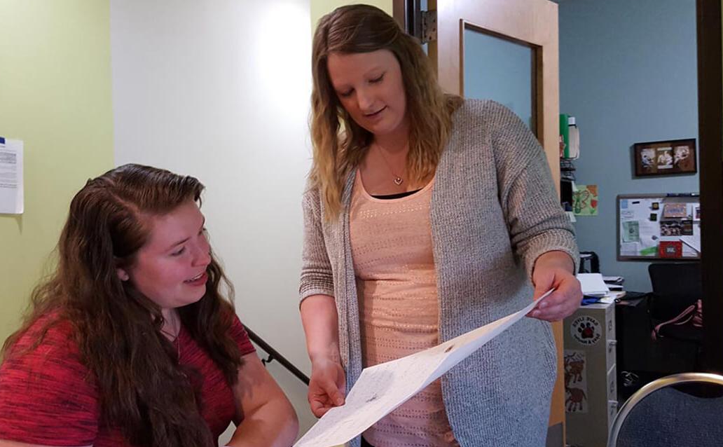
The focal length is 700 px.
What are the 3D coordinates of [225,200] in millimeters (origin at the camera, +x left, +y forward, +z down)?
(699, 3634, -118)

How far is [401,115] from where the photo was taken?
1402mm

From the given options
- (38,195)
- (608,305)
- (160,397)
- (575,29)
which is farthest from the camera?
(575,29)

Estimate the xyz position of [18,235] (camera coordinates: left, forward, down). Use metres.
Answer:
(1.21, 2.49, 0.04)

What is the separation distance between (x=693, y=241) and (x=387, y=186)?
4.18 metres

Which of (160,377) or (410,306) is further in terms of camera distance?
(410,306)

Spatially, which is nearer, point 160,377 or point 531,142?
point 160,377

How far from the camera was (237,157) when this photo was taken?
3.73 metres

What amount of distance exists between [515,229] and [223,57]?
263 centimetres

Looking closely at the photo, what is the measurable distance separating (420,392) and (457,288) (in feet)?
0.69

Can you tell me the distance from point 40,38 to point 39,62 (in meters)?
0.09

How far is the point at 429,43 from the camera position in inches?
95.4

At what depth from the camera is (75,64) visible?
273 cm

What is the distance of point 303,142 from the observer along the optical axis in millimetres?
4355

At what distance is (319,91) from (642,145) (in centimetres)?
428

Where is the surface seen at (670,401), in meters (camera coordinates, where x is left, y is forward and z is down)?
(-0.59, 1.36, 0.34)

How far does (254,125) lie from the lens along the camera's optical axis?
388 cm

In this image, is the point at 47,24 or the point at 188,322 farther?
the point at 47,24

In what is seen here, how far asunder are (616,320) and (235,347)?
13.1 feet

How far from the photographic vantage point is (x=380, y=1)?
8.01 ft

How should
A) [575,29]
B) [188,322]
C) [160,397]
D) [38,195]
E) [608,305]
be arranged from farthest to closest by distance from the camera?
[575,29] → [608,305] → [38,195] → [188,322] → [160,397]

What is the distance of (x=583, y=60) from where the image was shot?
5.36 metres

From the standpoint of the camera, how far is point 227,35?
365cm
